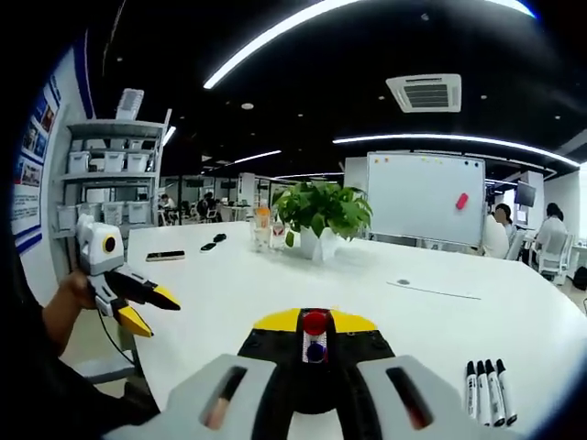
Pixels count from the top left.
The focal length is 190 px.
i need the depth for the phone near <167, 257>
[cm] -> 56.6
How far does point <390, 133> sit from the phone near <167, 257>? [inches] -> 161.8
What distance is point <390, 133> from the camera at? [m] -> 3.411
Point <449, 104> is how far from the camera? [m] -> 1.693
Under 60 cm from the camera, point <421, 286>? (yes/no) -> Yes
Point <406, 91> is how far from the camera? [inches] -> 69.4
